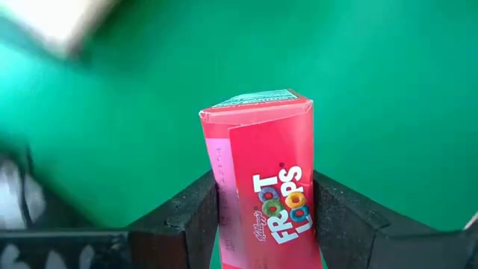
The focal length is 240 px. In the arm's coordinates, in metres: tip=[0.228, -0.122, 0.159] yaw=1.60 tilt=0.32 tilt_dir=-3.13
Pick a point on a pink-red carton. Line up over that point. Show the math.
Pink-red carton: pixel (258, 179)
Where the gripper would land: (263, 179)
Error right in the picture ≈ -0.004 m
Error up in the picture ≈ 0.005 m
Picture right, in the arm's axes = (cos(yaw), sin(yaw)) = (cos(1.60), sin(1.60)) = (-0.029, 1.000)
Picture up, in the arm's axes = (-sin(yaw), cos(yaw)) = (-1.000, -0.029)
Move = error right * picture right + error up * picture up = -0.004 * (-0.029, 1.000) + 0.005 * (-1.000, -0.029) = (-0.005, -0.004) m
Target = tip + move = (0.228, -0.122) + (-0.005, -0.004) = (0.223, -0.126) m
Length of the move = sqrt((-0.005)^2 + (-0.004)^2) = 0.006 m
Already lined up (within 0.02 m)? 0.006 < 0.02, so yes
